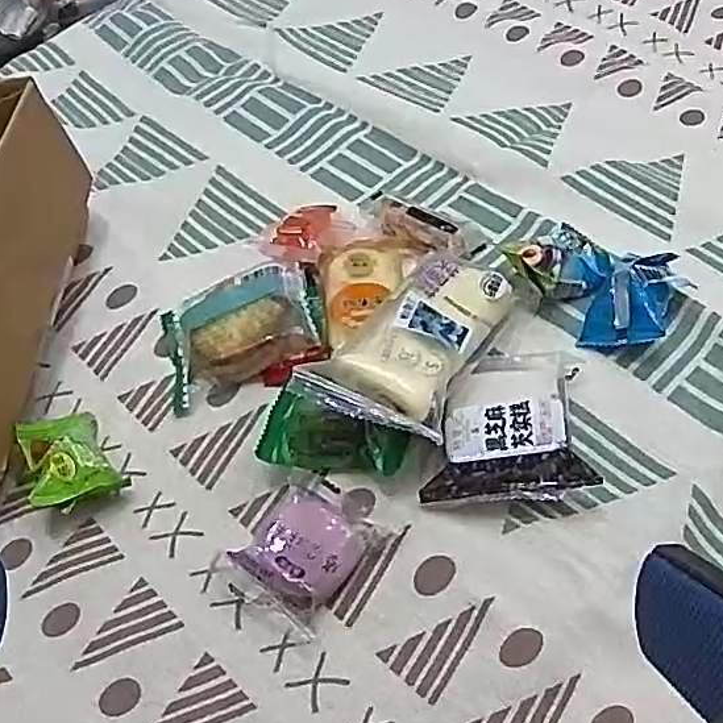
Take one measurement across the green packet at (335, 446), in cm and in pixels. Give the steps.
Physical size ≈ 5.8 cm
Edges: (268, 420), (398, 471)
Size in pixels = √((398 − 268)² + (471 − 420)²) = 140 px
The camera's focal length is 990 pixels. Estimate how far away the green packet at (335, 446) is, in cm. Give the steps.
Distance from the camera = focal length × physical size ÷ size in pixels = 990 × 5.8 ÷ 140 = 41.0 cm
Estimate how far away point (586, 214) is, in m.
0.50
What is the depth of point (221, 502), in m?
0.41
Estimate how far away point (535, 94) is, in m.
0.58
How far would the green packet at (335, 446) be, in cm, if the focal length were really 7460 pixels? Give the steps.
Distance from the camera = focal length × physical size ÷ size in pixels = 7460 × 5.8 ÷ 140 = 309.1 cm
